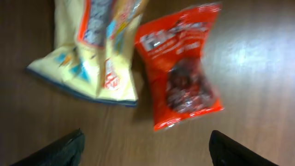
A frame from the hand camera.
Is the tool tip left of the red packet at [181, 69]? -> Yes
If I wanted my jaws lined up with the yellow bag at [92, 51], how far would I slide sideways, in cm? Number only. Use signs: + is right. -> -6.4
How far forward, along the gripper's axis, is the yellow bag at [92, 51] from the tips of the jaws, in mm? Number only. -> 102
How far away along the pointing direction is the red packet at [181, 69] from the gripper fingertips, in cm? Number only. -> 10.2
